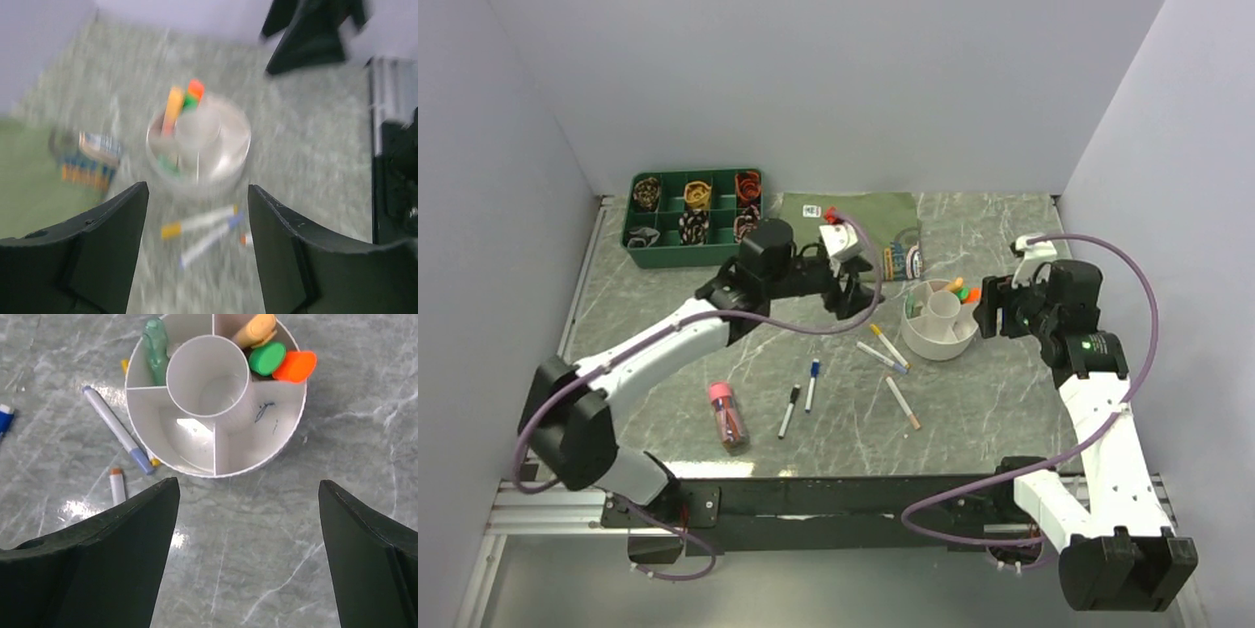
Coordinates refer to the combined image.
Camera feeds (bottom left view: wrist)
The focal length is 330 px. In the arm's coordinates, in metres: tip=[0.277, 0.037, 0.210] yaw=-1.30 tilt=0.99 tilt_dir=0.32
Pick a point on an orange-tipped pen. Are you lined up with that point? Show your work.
Orange-tipped pen: pixel (116, 485)
Where the gripper would land if lowered straight down: (270, 485)
Gap right in the image ≈ -0.165 m
Gap up in the image ≈ -0.001 m
Image right, in the arm's axes = (cos(yaw), sin(yaw)) = (cos(-1.30), sin(-1.30)) = (0.267, -0.964)
Image up, in the arm's axes = (-sin(yaw), cos(yaw)) = (0.964, 0.267)
Move = gap right × image right + gap up × image up = -0.165 × (0.267, -0.964) + (-0.001) × (0.964, 0.267) = (-0.045, 0.159) m
Goal = tip + move = (0.277, 0.037) + (-0.045, 0.159) = (0.232, 0.196) m
Distance to move = √((-0.045)² + 0.159²) = 0.165 m
Lined up (within 0.02 m)? 0.165 ≥ 0.02, so no
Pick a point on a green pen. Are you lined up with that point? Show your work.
Green pen: pixel (156, 347)
Where the gripper would land if lowered straight down: (270, 485)
Gap right in the image ≈ -0.091 m
Gap up in the image ≈ 0.117 m
Image right, in the arm's axes = (cos(yaw), sin(yaw)) = (cos(-1.30), sin(-1.30)) = (0.267, -0.964)
Image up, in the arm's axes = (-sin(yaw), cos(yaw)) = (0.964, 0.267)
Move = gap right × image right + gap up × image up = -0.091 × (0.267, -0.964) + 0.117 × (0.964, 0.267) = (0.088, 0.119) m
Goal = tip + move = (0.277, 0.037) + (0.088, 0.119) = (0.365, 0.156) m
Distance to move = √(0.088² + 0.119²) = 0.148 m
Lined up (within 0.02 m)? 0.148 ≥ 0.02, so no
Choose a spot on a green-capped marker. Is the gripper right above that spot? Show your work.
Green-capped marker: pixel (267, 358)
Where the gripper would land if lowered straight down: (270, 485)
Gap right in the image ≈ 0.005 m
Gap up in the image ≈ 0.090 m
Image right, in the arm's axes = (cos(yaw), sin(yaw)) = (cos(-1.30), sin(-1.30)) = (0.267, -0.964)
Image up, in the arm's axes = (-sin(yaw), cos(yaw)) = (0.964, 0.267)
Move = gap right × image right + gap up × image up = 0.005 × (0.267, -0.964) + 0.090 × (0.964, 0.267) = (0.088, 0.019) m
Goal = tip + move = (0.277, 0.037) + (0.088, 0.019) = (0.365, 0.056) m
Distance to move = √(0.088² + 0.019²) = 0.090 m
Lined up (within 0.02 m)? 0.090 ≥ 0.02, so no
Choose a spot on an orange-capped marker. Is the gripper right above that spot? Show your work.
Orange-capped marker: pixel (295, 365)
Where the gripper would land if lowered straight down: (270, 485)
Gap right in the image ≈ 0.026 m
Gap up in the image ≈ 0.085 m
Image right, in the arm's axes = (cos(yaw), sin(yaw)) = (cos(-1.30), sin(-1.30)) = (0.267, -0.964)
Image up, in the arm's axes = (-sin(yaw), cos(yaw)) = (0.964, 0.267)
Move = gap right × image right + gap up × image up = 0.026 × (0.267, -0.964) + 0.085 × (0.964, 0.267) = (0.089, -0.002) m
Goal = tip + move = (0.277, 0.037) + (0.089, -0.002) = (0.366, 0.035) m
Distance to move = √(0.089² + (-0.002)²) = 0.089 m
Lined up (within 0.02 m)? 0.089 ≥ 0.02, so no
